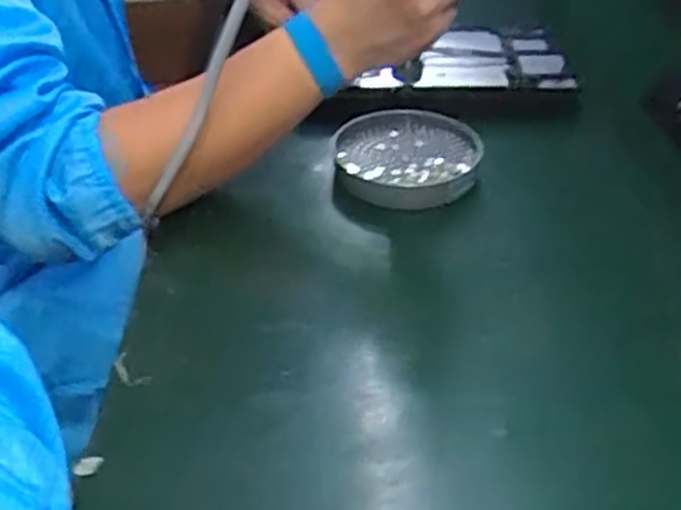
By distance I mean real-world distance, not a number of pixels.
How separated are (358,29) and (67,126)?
0.210 metres

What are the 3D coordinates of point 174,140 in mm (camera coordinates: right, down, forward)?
(-112, -78, 536)

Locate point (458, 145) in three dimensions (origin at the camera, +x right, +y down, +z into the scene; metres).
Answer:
(0.096, -0.089, 0.641)

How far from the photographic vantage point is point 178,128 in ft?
1.751

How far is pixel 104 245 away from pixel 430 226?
9.35 inches

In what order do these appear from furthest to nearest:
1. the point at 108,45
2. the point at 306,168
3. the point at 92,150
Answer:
1. the point at 108,45
2. the point at 306,168
3. the point at 92,150

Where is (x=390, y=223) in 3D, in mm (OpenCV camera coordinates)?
(37, -23, 589)

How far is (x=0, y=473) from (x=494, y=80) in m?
0.605

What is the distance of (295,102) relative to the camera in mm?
572

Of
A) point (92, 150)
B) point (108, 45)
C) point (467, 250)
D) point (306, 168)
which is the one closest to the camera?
point (92, 150)

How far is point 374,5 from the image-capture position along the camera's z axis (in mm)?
542

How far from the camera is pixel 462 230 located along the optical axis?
0.594 m

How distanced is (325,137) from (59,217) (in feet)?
0.793

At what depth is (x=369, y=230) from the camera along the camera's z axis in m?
0.582

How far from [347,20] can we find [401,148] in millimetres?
126

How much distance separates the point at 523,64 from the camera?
2.547ft

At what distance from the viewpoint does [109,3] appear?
2.389 feet

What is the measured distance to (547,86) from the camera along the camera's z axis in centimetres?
74.4

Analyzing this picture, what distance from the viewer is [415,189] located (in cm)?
59.7

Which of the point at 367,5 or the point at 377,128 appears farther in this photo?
the point at 377,128

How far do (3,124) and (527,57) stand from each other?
50.1 cm

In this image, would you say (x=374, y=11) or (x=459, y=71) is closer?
(x=374, y=11)
